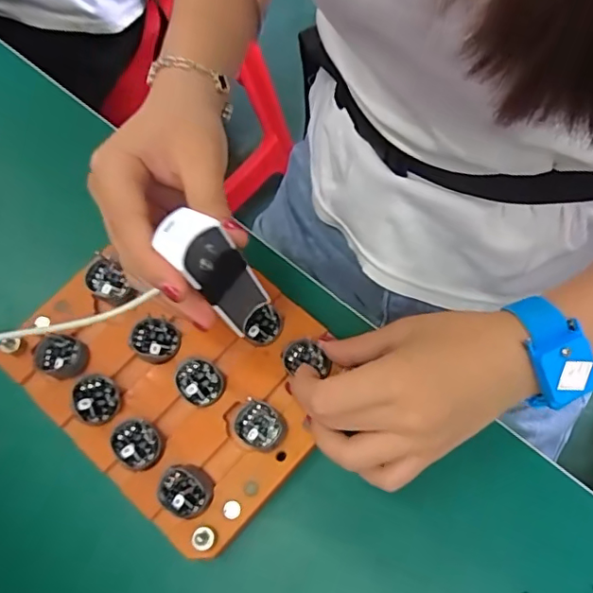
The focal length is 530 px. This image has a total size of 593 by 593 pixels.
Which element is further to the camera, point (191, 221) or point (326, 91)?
point (326, 91)

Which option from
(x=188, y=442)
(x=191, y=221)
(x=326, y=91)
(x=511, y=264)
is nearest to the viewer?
(x=191, y=221)

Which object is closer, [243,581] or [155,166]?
[155,166]

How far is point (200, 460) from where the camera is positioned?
304 mm

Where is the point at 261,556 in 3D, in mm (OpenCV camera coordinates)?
(-22, 163, 317)

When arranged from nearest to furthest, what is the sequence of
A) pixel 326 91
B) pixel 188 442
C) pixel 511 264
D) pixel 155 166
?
pixel 155 166 < pixel 188 442 < pixel 511 264 < pixel 326 91

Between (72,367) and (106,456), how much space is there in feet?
0.19

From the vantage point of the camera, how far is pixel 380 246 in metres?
0.37

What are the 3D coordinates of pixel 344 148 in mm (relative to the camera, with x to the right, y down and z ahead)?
(35, -103, 382)

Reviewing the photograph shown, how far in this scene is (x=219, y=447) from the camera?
0.31 m

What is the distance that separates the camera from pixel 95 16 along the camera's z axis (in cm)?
66.2

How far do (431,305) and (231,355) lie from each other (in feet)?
0.51

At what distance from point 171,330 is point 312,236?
187mm

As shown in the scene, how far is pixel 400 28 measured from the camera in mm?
235

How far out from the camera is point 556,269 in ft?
1.13

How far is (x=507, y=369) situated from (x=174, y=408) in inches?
7.59

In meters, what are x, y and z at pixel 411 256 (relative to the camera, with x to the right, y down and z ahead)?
(0.080, -0.026, 0.362)

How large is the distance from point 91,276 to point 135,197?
0.12m

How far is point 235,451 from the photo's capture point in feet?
1.00

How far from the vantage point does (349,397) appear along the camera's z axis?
0.809 feet

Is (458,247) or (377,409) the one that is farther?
(458,247)

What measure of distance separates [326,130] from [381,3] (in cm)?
17.1

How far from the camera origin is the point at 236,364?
324 mm
